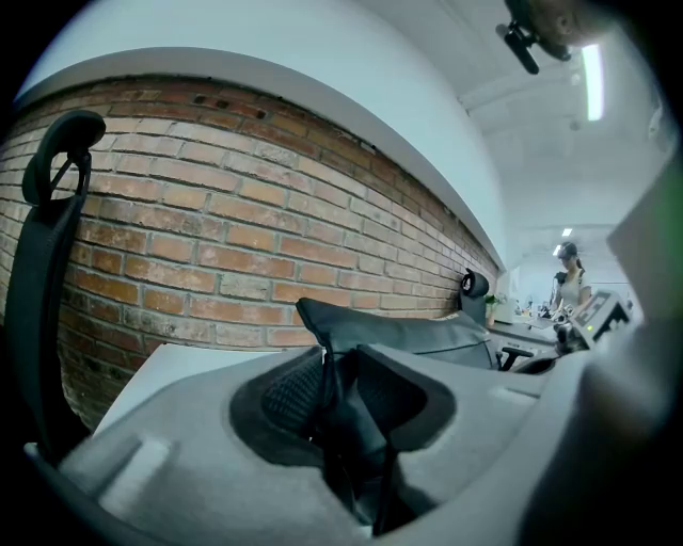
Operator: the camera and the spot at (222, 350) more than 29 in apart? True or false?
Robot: False.
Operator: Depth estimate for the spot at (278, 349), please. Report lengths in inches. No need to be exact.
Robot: Roughly 15 in.
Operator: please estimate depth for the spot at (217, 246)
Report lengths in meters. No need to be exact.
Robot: Roughly 0.30 m.
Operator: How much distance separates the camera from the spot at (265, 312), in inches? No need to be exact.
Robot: Roughly 14 in.
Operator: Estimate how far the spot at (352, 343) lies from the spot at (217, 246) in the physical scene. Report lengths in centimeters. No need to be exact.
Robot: Roughly 36 cm.
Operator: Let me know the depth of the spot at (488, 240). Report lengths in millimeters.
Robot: Roughly 988 mm.
